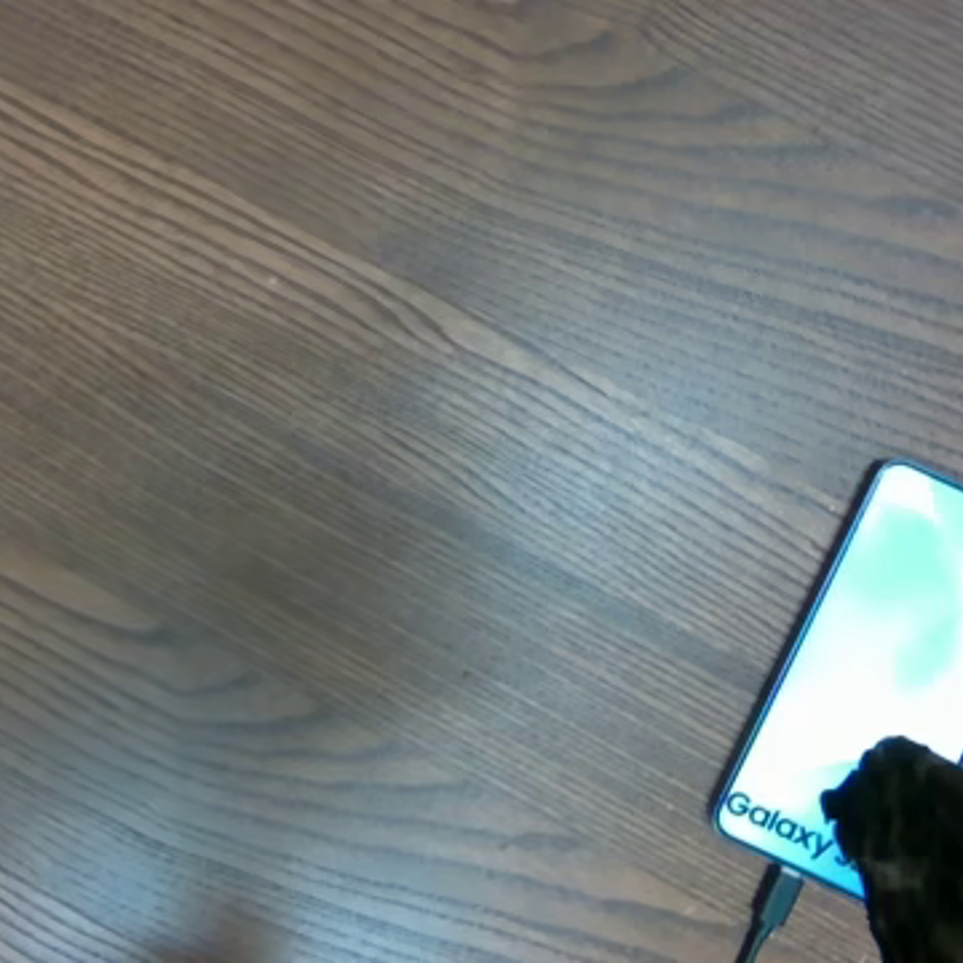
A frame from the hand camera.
- How far apart are the jaw tips and the phone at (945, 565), in metres?
- roughly 0.313 m
